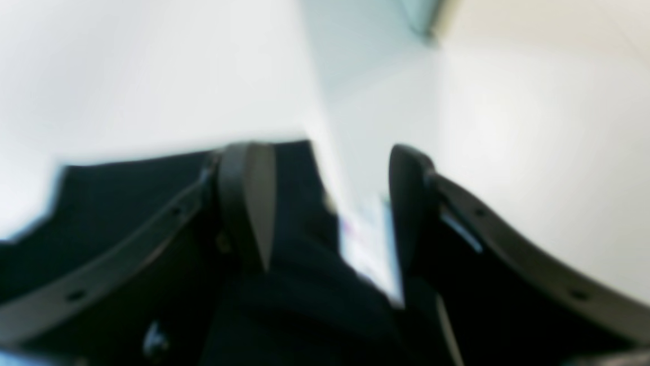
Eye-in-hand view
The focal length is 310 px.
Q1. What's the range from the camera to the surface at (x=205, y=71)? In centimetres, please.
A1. Its depth is about 29.2 cm.

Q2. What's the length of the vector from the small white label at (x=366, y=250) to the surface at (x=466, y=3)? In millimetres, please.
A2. Just about 345 mm.

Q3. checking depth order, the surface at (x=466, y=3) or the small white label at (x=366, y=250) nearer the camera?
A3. The small white label at (x=366, y=250) is closest.

